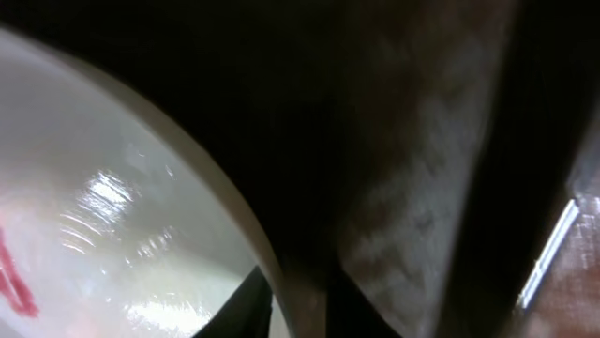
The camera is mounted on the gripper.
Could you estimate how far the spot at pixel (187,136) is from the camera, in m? 0.09
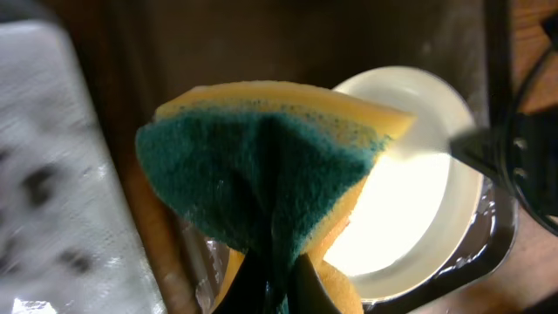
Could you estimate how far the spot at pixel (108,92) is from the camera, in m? 0.17
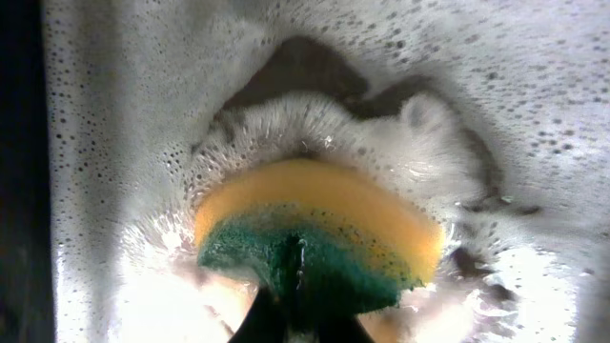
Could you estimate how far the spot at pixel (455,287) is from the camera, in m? 0.09
